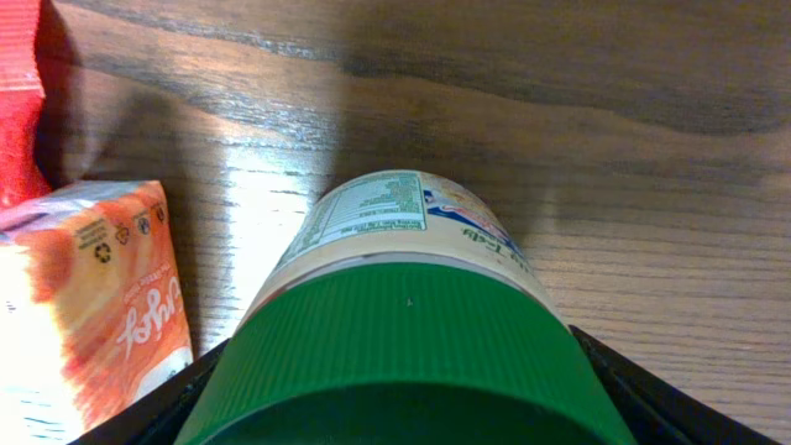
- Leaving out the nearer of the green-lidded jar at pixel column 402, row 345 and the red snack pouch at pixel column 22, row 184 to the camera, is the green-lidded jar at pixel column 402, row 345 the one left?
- no
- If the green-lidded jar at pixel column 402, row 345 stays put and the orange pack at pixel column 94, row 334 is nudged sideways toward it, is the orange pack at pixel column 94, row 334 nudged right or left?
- right
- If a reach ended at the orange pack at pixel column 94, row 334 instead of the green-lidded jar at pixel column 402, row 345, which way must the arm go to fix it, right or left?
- right
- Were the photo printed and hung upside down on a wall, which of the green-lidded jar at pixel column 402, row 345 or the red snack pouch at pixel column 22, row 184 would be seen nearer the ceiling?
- the green-lidded jar
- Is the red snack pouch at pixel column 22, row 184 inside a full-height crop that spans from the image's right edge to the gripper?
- no
